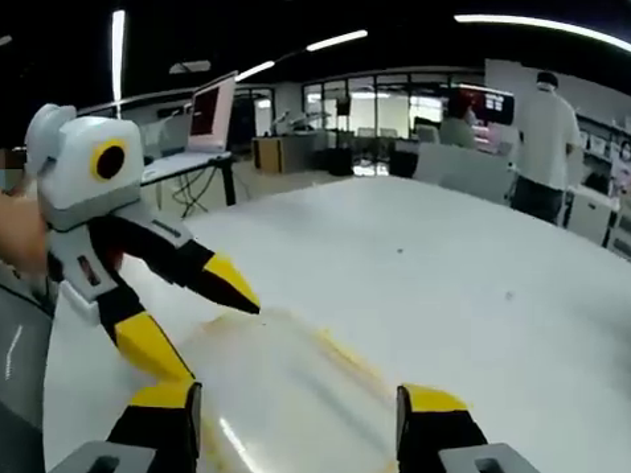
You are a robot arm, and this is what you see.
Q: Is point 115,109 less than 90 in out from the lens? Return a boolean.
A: False
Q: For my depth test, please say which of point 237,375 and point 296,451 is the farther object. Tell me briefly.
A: As for point 237,375 and point 296,451, the farther away is point 237,375.
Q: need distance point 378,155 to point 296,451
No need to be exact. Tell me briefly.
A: Straight-line distance, point 378,155 to point 296,451: 206 in.
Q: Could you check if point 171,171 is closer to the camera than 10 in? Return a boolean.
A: False
